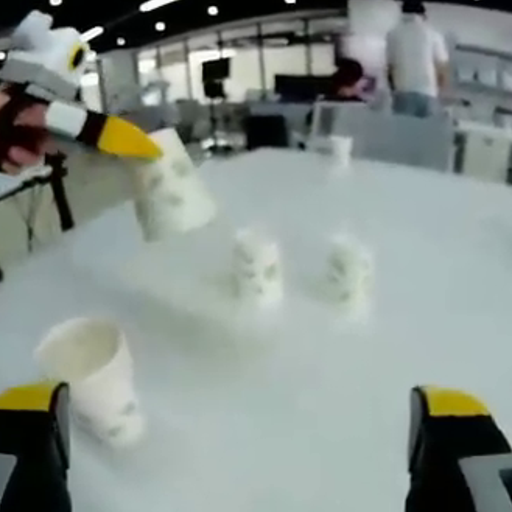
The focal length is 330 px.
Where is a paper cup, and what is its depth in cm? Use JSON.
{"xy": [173, 203], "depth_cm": 25.4}
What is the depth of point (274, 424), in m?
0.250
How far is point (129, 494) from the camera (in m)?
0.191
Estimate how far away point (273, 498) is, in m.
0.187
